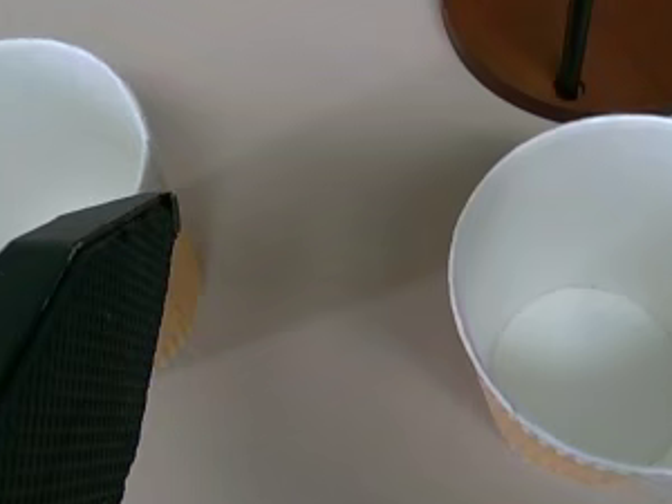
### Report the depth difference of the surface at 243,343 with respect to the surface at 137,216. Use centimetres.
17 cm behind.

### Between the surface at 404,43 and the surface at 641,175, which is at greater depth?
The surface at 404,43 is further.

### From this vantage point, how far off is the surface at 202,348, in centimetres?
I'd estimate 27 cm.

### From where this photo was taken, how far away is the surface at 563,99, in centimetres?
About 27 cm.

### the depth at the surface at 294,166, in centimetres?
That's 29 cm.

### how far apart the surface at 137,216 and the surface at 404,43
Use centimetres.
Approximately 22 cm.

